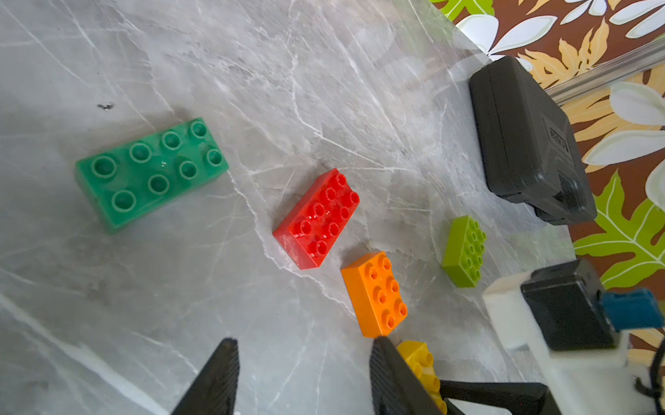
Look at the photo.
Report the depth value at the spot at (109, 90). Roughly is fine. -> The camera is 15 centimeters from the spot at (109, 90).
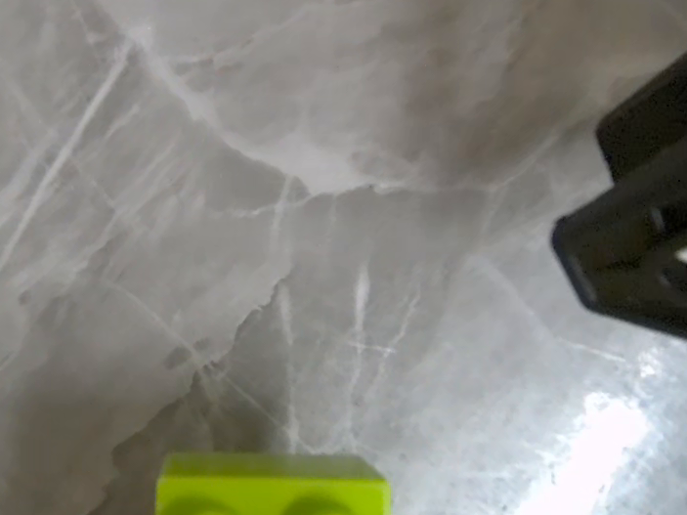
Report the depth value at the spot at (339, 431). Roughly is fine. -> The camera is 13 centimeters from the spot at (339, 431).
